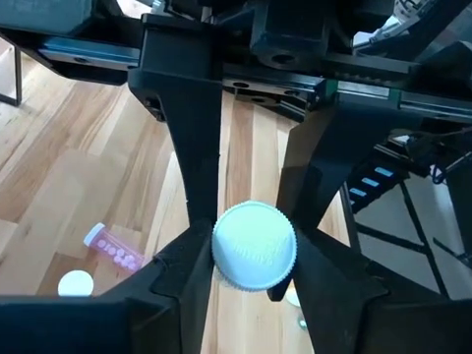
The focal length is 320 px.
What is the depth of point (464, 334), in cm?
4.0
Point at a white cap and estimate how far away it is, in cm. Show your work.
Pixel: (253, 245)
Endpoints: (255, 201), (255, 291)
Size in pixels = 291 - 201 = 90 px
Real size ≈ 2.7 cm
Depth = focal length × real size / size in pixels = 320 × 2.7 / 90 = 9.6 cm
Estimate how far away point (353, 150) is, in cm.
12.1
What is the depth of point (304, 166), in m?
0.122
